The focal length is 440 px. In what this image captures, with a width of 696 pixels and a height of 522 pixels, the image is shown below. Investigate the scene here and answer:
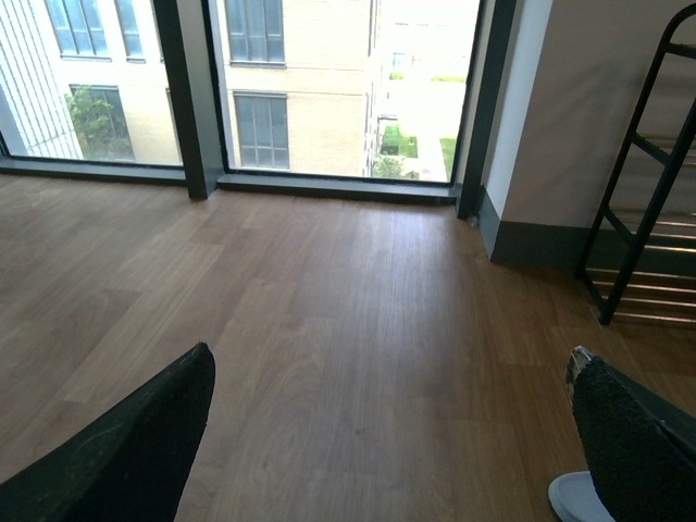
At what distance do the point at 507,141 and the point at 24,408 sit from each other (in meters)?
1.091

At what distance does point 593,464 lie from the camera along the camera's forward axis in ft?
0.296

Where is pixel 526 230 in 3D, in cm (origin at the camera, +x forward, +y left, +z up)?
(102.6, -42.5, 8.7)

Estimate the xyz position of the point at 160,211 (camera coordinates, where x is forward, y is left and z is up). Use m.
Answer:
(1.329, 0.575, 0.170)

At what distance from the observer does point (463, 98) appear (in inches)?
52.14

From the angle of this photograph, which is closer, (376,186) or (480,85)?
(480,85)

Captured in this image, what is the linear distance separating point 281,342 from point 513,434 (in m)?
0.428

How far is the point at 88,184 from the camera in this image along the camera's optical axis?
1523 millimetres

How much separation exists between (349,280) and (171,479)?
0.921 m

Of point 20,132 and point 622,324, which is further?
point 20,132

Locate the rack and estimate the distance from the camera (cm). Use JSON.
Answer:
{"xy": [642, 228], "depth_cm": 78.6}

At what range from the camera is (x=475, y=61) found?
119.8 cm

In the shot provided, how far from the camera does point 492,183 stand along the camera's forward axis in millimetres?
1141

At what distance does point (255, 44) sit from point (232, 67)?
111 mm

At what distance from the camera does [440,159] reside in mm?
1437

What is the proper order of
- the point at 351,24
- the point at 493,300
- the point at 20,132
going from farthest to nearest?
the point at 20,132 > the point at 351,24 > the point at 493,300

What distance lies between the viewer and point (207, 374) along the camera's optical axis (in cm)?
9.4

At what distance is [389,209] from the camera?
134.4 cm
